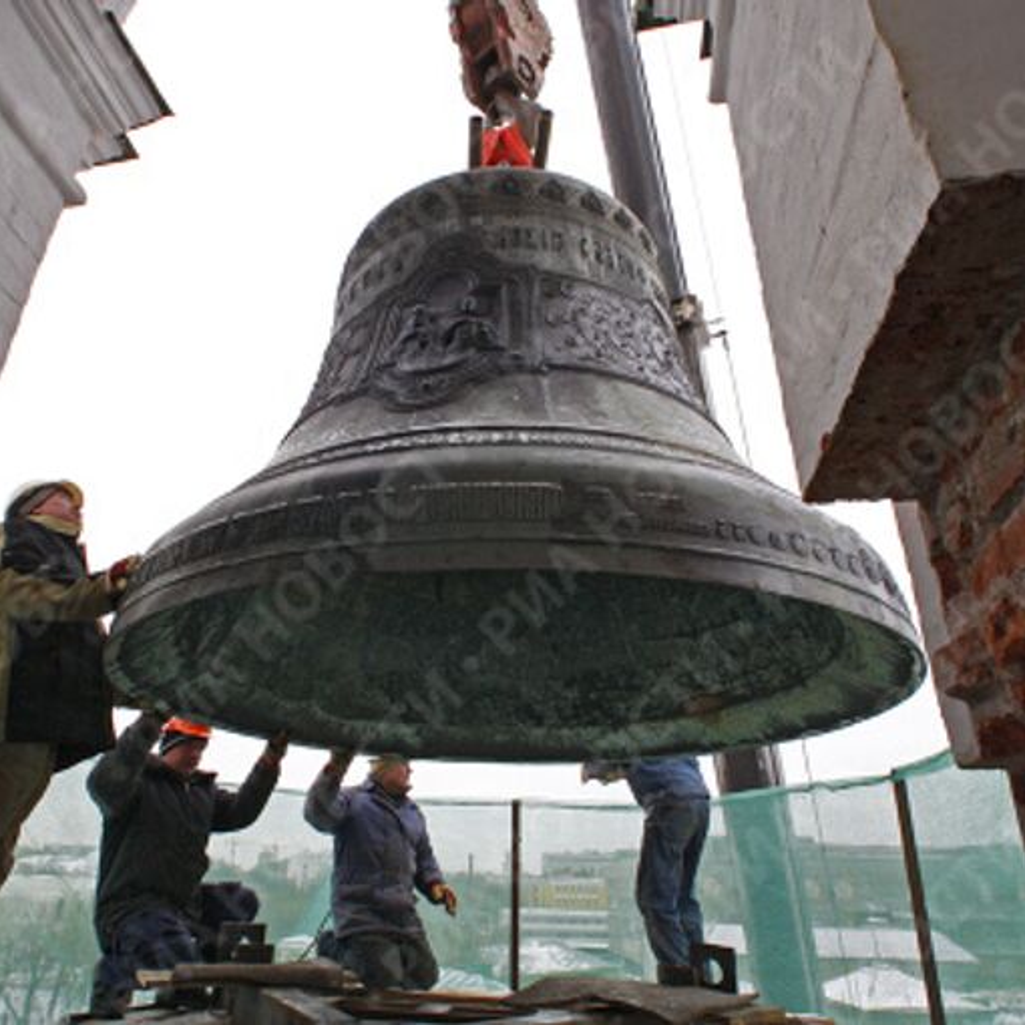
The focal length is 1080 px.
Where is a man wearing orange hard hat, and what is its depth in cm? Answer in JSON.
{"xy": [161, 849], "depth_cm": 440.7}
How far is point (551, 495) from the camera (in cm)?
187.0
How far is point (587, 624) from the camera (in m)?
2.753
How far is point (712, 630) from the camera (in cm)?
267.4
